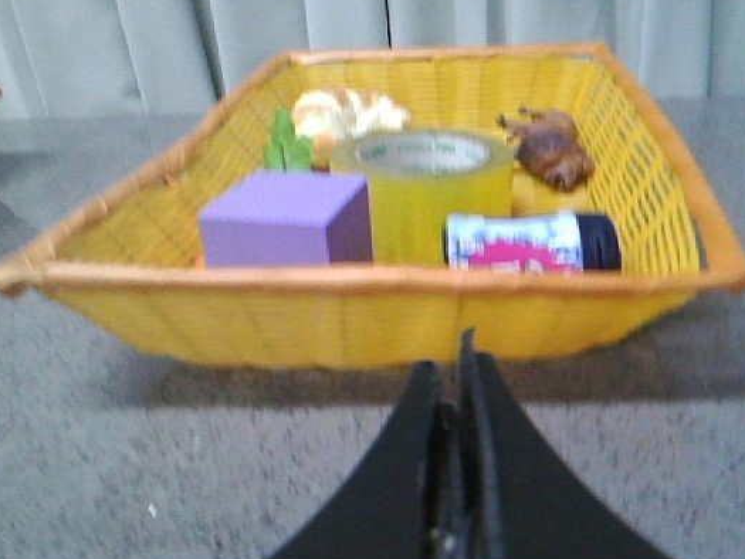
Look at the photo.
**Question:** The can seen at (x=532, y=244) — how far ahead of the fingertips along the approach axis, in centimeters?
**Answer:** 19.0 cm

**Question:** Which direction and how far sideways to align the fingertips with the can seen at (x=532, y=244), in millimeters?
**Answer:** Right 36 mm

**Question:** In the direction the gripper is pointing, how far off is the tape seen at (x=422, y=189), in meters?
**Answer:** 0.255 m

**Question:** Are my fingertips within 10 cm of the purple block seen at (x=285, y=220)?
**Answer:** No

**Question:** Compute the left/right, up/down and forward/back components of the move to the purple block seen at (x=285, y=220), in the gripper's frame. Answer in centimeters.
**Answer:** Left 7.1 cm; down 3.5 cm; forward 18.3 cm

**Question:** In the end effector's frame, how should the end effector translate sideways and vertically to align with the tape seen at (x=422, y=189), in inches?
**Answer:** Left 0.6 in; down 1.7 in

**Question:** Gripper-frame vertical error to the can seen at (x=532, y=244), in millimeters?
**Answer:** Down 48 mm

